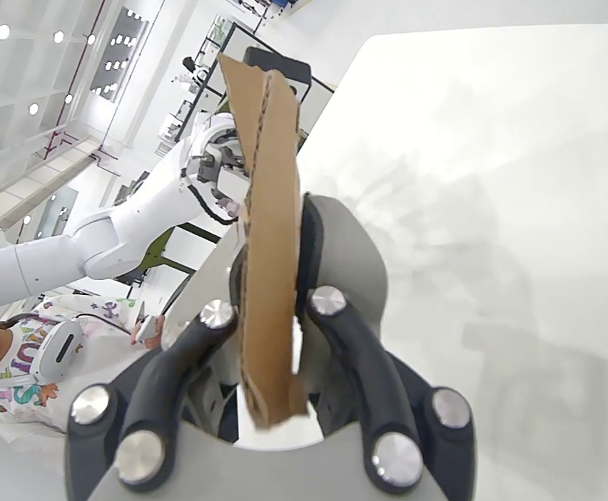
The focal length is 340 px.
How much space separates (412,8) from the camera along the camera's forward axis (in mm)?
1772

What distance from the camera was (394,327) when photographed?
1.058 ft

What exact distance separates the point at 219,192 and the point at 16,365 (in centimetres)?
82.0

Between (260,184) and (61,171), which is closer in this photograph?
(260,184)

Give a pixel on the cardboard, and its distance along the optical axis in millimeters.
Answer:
(267, 202), 92 millimeters

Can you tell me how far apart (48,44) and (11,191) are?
2.489 metres

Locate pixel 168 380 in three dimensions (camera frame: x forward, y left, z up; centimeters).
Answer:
(7.2, 2.8, -2.7)

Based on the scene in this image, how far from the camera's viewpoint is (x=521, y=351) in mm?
220

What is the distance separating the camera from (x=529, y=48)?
0.288 meters

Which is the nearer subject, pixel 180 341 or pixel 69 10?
pixel 180 341

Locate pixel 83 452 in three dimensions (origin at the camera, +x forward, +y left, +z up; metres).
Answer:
(0.061, 0.040, -0.037)

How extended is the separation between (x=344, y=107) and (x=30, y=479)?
0.723 m

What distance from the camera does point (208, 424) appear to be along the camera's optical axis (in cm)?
7.8

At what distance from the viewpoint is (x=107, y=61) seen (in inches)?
216.73

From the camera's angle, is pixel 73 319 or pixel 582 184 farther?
pixel 73 319

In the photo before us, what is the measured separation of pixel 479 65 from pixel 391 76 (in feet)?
0.584

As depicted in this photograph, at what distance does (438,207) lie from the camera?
32.5cm

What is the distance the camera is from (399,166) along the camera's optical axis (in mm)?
400
